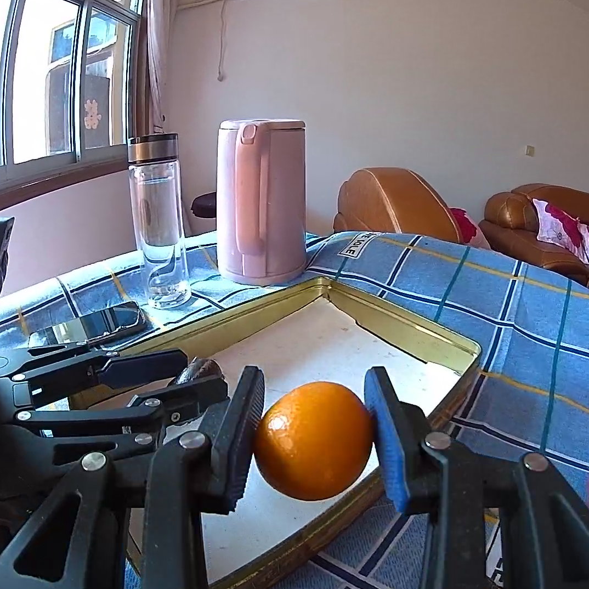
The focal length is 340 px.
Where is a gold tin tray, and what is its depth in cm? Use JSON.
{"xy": [406, 330], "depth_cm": 31.5}
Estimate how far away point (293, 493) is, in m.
0.085
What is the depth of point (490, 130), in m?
2.212
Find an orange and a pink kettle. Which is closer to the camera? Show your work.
Orange: at (312, 447), depth: about 8.5 cm
Pink kettle: at (260, 159), depth: about 36.0 cm
Depths: 8.5 < 36.0
Closer to the camera: orange
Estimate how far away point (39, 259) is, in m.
1.073
